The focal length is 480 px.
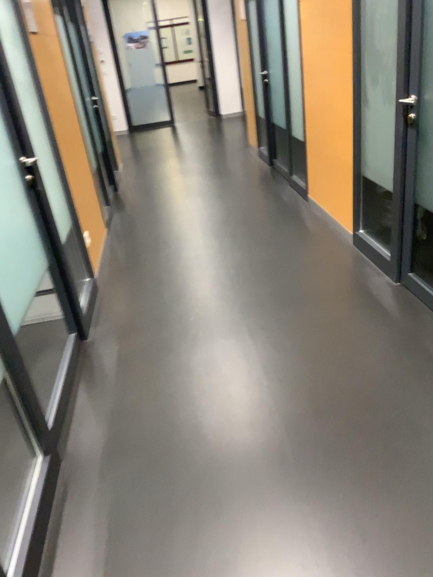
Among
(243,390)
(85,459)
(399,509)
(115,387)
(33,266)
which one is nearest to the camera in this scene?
(399,509)

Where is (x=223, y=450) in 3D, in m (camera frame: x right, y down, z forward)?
(0.03, 0.64, 1.84)

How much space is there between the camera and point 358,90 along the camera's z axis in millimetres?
2979

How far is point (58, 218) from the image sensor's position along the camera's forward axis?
2453mm

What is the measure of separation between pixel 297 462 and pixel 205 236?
2.41m

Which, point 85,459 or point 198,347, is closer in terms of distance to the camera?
point 85,459

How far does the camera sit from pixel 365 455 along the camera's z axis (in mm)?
1726

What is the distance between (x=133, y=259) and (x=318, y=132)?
5.45ft

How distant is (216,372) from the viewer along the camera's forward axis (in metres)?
2.29

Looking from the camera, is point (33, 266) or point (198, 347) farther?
point (198, 347)

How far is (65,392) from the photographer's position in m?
2.27

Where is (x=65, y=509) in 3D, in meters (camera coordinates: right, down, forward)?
(-0.52, 0.79, 1.68)

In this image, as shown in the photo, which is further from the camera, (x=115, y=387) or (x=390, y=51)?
(x=390, y=51)

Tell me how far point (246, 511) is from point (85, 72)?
3.81 m

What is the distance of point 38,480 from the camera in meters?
1.68

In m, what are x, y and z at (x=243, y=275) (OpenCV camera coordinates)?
(0.18, -0.05, 3.17)

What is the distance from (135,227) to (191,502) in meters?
3.00

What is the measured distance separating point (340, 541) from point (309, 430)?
462 mm

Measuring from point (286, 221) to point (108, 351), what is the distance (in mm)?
2015

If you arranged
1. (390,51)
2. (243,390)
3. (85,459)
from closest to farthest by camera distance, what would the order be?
(85,459) < (243,390) < (390,51)

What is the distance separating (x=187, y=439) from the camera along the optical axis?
6.31ft

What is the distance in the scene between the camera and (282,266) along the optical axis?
127 inches

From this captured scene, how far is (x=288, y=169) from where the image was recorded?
483cm
